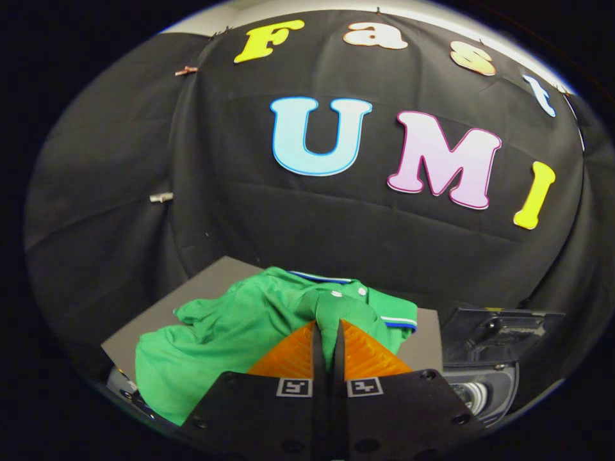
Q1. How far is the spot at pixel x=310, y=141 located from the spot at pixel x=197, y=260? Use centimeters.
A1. 85.0

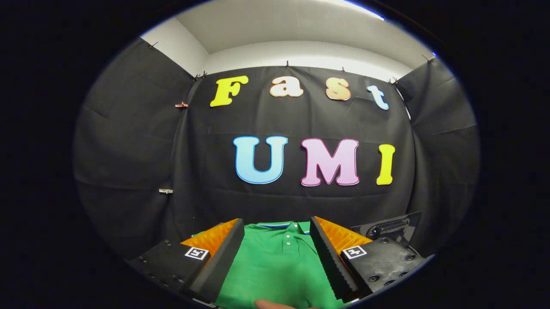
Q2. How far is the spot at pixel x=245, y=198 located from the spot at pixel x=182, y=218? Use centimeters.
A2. 57.1

